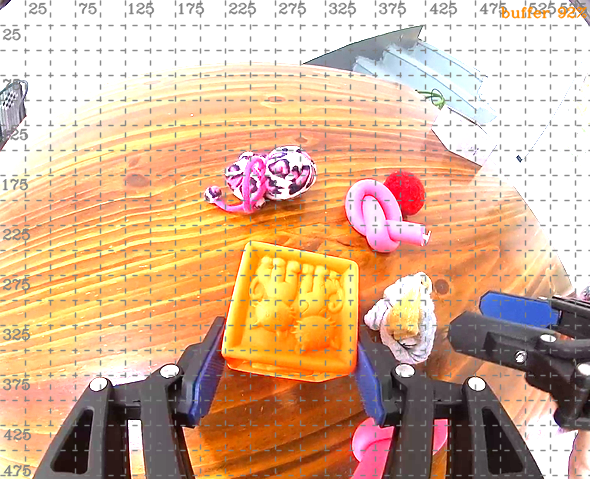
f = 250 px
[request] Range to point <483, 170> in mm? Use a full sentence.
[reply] The distance from the camera to point <483, 170> comes out to 372 mm.
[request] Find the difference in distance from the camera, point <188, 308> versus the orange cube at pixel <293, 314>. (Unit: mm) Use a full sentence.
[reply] The camera's distance to point <188, 308> is greater than its distance to the orange cube at pixel <293, 314> by 40 mm.
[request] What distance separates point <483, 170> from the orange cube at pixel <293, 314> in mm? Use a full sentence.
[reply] As the crow flies, point <483, 170> to the orange cube at pixel <293, 314> is 479 mm.
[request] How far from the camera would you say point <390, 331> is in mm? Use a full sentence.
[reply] The scene depth at point <390, 331> is 127 mm.
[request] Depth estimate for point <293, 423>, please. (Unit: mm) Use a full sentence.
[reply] Measured from the camera, point <293, 423> is 113 mm away.
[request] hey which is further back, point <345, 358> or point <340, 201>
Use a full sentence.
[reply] Checking point <345, 358> against point <340, 201>, the farther from the camera turns out to be point <340, 201>.
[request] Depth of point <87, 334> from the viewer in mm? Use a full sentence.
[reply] The scene depth at point <87, 334> is 111 mm.
